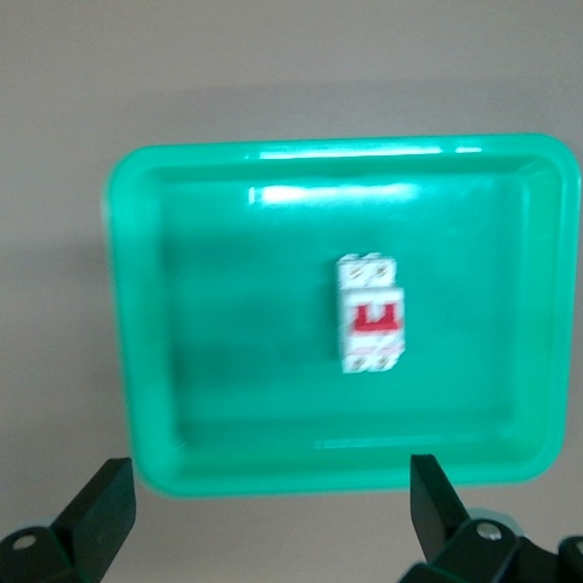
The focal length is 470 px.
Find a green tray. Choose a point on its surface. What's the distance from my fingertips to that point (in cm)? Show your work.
Where the fingertips would meet: pixel (271, 464), depth ≈ 16.4 cm
Green tray: pixel (136, 328), depth ≈ 35.2 cm
Ahead = object depth - fingertip depth = 35.2 - 16.4 = 18.8 cm
Right of the fingertips ≈ -11.4 cm
Down from the fingertips ≈ -3.3 cm
Straight-line distance = sqrt(ahead^2 + right^2 + down^2) = sqrt(18.8^2 + (-11.4)^2 + (-3.3)^2) = 22.2 cm
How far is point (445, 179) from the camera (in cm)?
35.3
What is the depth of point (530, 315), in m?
0.364
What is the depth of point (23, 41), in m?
0.332
